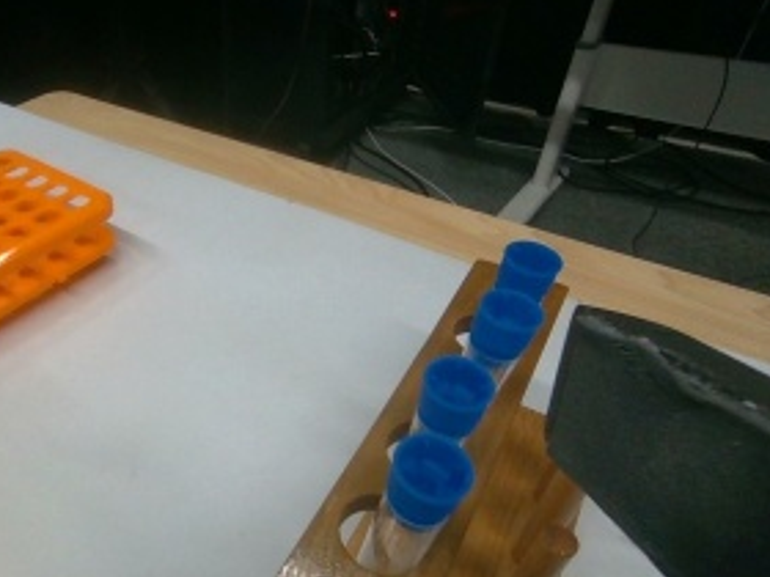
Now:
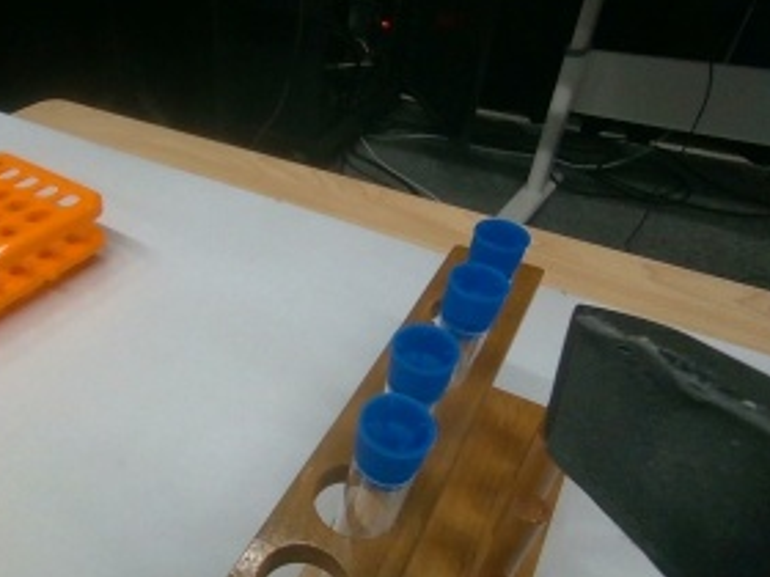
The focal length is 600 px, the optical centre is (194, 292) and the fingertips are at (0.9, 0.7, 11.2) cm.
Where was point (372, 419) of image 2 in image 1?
[407, 458]
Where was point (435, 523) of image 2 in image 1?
[461, 552]
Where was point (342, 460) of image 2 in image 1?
[369, 490]
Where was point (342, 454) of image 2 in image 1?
[370, 484]
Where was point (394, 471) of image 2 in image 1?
[429, 514]
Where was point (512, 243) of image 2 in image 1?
[544, 267]
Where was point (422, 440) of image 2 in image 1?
[459, 484]
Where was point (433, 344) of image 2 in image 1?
[467, 377]
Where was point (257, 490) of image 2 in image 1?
[273, 503]
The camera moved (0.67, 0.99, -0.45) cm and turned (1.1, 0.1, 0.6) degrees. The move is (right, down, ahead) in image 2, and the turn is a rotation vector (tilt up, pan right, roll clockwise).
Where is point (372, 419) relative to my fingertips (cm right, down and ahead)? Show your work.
Match in image 1: (407, 458)
Lens distortion: small
With the camera's turn undone = (407, 458) rotated by (-1.1, -0.1, -0.6) degrees = (409, 468)
Parallax in y = 468 − 419 = 49 px
Pixels from centre = 468 − 292 = 176 px
Depth = (focal length × move down − pixels from centre × move ahead) ÷ parallax = (600 × 0.99 − 176 × (-0.45)) ÷ 49 = (594 − (-79.2)) ÷ 49 = 673.2 ÷ 49 = 13.7 cm
Right of the camera = (x − centre x) × depth ÷ focal length = (372 − 194) × 13.7 ÷ 600 = 4.1 cm
Down from the camera = (y − centre y) × depth ÷ focal length = (419 − 292) × 13.7 ÷ 600 = 2.9 cm
From the fingertips = (right, down, depth) − fingertips = (4.1, 2.9, 13.7) − (0.9, 0.7, 11.2) = (3.2, 2.2, 2.5) cm
Between the fingers? no
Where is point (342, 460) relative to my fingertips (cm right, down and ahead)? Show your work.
Match in image 1: (369, 490)
Lens distortion: small
With the camera's turn undone = (369, 490) rotated by (-1.1, -0.1, -0.6) degrees = (371, 501)
Parallax in y = 501 − 460 = 41 px
Pixels from centre = 501 − 292 = 209 px
Depth = (focal length × move down − pixels from centre × move ahead) ÷ parallax = (600 × 0.99 − 209 × (-0.45)) ÷ 41 = (594 − (-94.05)) ÷ 41 = 688.05 ÷ 41 = 16.8 cm
Right of the camera = (x − centre x) × depth ÷ focal length = (342 − 194) × 16.8 ÷ 600 = 4.1 cm
Down from the camera = (y − centre y) × depth ÷ focal length = (460 − 292) × 16.8 ÷ 600 = 4.7 cm
From the fingertips = (right, down, depth) − fingertips = (4.1, 4.7, 16.8) − (0.9, 0.7, 11.2) = (3.2, 4.0, 5.6) cm
Between the fingers? no
